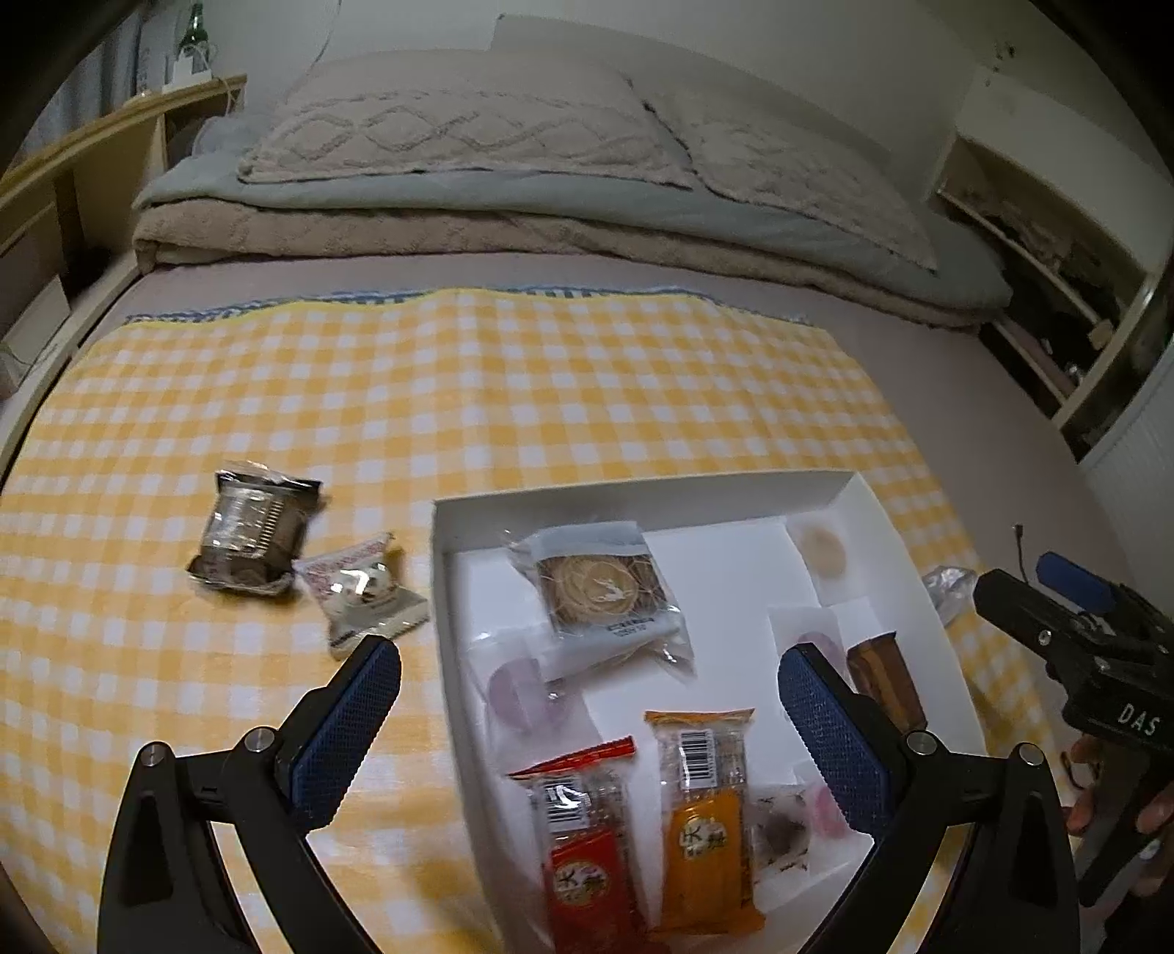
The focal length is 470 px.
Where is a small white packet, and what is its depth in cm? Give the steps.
Pixel: (601, 588)
Opposite edges: (582, 524), (615, 661)
Apparent span = sqrt((615 - 582)^2 + (661 - 524)^2) = 141 px
Real span ≈ 7.9 cm
Depth = focal length * real span / apparent span = 470 * 7.9 / 141 = 26.3 cm
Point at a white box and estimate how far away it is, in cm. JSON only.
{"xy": [727, 558], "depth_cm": 30.2}
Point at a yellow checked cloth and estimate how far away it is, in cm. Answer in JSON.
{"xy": [422, 398], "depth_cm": 33.8}
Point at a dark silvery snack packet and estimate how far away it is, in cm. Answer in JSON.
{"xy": [254, 531], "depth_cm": 22.3}
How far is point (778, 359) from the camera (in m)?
0.466
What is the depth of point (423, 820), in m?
0.183
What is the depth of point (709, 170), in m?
0.594
